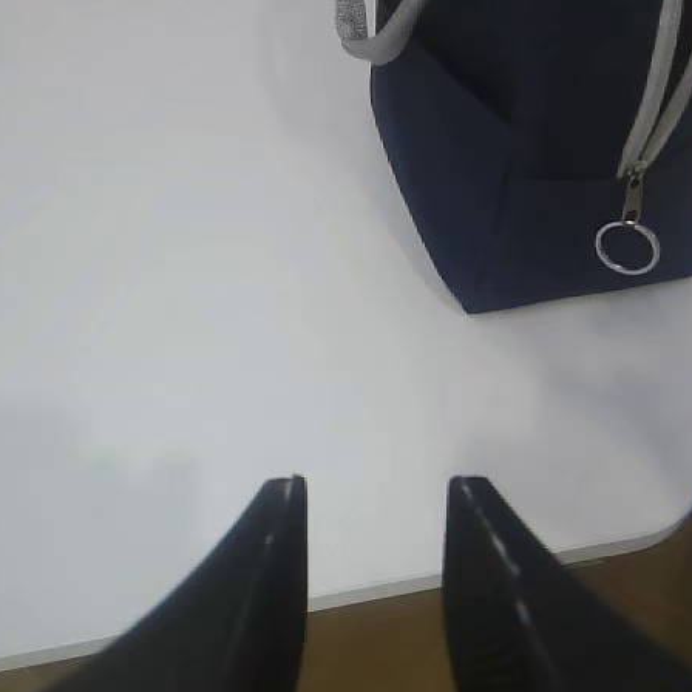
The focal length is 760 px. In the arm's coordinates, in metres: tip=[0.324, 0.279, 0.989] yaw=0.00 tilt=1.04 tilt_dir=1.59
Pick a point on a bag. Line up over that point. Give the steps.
Bag: pixel (546, 115)
Where the gripper would land: below the image
Gap right in the image: about 0.069 m
Gap up in the image: about 0.222 m
Image right, in the arm's axes = (cos(yaw), sin(yaw)) = (cos(0.00), sin(0.00)) = (1.000, 0.000)
Image up, in the arm's axes = (-sin(yaw), cos(yaw)) = (0.000, 1.000)
Move = gap right * image right + gap up * image up = 0.069 * (1.000, 0.000) + 0.222 * (0.000, 1.000) = (0.069, 0.222) m
Goal = tip + move = (0.324, 0.279) + (0.069, 0.222) = (0.393, 0.501) m
Length of the move = sqrt(0.069^2 + 0.222^2) = 0.232 m
Lined up before the move (within 0.02 m)? 0.232 >= 0.02, so no
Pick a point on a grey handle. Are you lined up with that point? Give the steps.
Grey handle: pixel (379, 48)
Where the gripper would land: below the image
Gap right in the image: about 0.000 m
Gap up in the image: about 0.296 m
Image right, in the arm's axes = (cos(yaw), sin(yaw)) = (cos(0.00), sin(0.00)) = (1.000, 0.000)
Image up, in the arm's axes = (-sin(yaw), cos(yaw)) = (0.000, 1.000)
Move = gap right * image right + gap up * image up = 0.000 * (1.000, 0.000) + 0.296 * (0.000, 1.000) = (0.000, 0.296) m
Goal = tip + move = (0.324, 0.279) + (0.000, 0.296) = (0.324, 0.575) m
Length of the move = sqrt(0.000^2 + 0.296^2) = 0.296 m
Lined up (within 0.02 m)? 0.296 >= 0.02, so no
